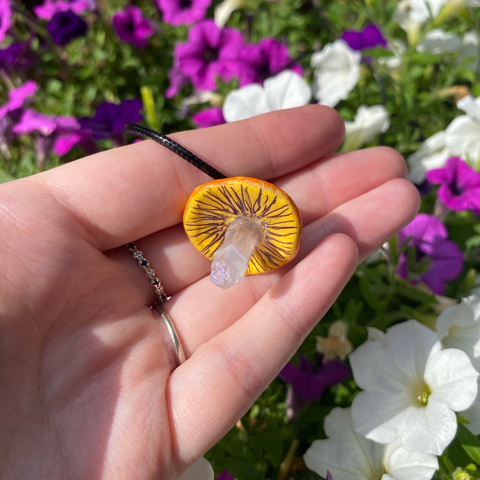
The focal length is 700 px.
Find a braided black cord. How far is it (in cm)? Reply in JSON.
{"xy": [174, 148], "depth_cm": 18.4}
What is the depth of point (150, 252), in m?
0.195
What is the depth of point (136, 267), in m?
0.193
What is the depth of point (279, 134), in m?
0.200
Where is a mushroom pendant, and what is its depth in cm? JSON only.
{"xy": [236, 220], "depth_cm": 17.8}
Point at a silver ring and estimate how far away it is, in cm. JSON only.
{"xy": [171, 333], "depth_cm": 18.6}
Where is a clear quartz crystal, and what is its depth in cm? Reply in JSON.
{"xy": [235, 251], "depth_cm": 17.1}
